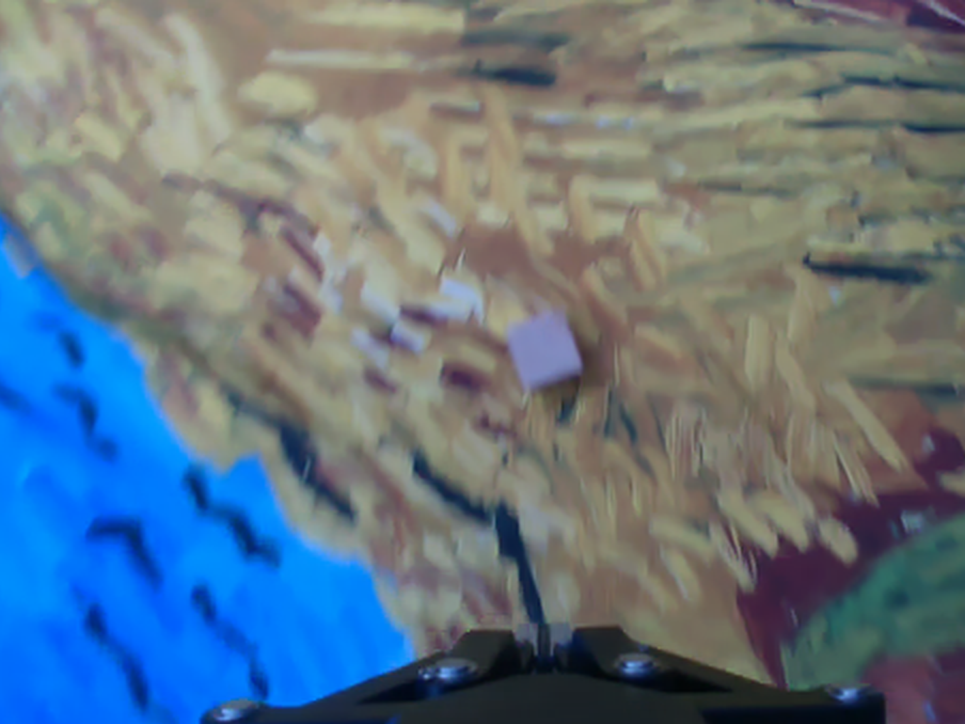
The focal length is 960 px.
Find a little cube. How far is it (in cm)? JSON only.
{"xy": [543, 349], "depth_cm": 45.6}
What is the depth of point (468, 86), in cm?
47.4
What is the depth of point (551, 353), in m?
0.456
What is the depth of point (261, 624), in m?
0.499
